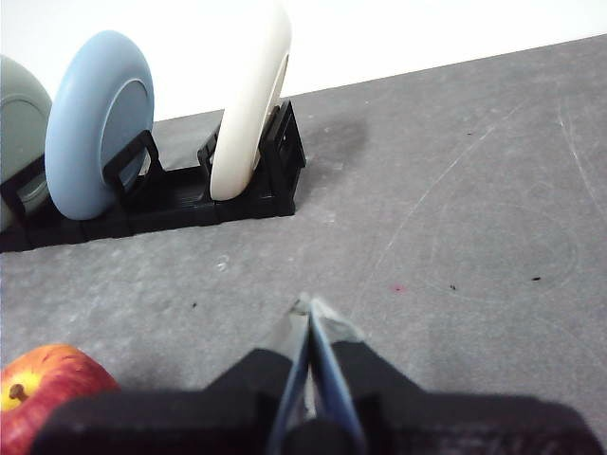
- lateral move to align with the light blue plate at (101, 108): left by 18.7 centimeters
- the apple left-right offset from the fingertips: left by 12.8 centimeters
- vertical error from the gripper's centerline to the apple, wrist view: down by 7.5 centimeters
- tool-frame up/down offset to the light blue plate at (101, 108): up by 3.2 centimeters
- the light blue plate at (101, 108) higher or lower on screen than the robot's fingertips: higher
